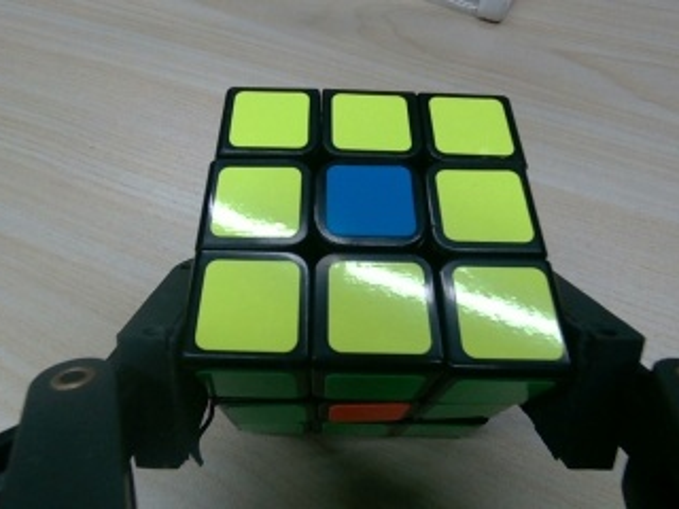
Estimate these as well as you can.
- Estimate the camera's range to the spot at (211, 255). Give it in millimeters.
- 64 millimeters
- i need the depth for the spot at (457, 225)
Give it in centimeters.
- 6.7 centimeters
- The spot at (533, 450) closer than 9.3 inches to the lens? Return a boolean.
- True
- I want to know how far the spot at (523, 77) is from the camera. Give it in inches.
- 7.0 inches
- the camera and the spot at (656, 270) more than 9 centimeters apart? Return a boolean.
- True
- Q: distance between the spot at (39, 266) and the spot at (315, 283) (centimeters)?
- 11.5 centimeters
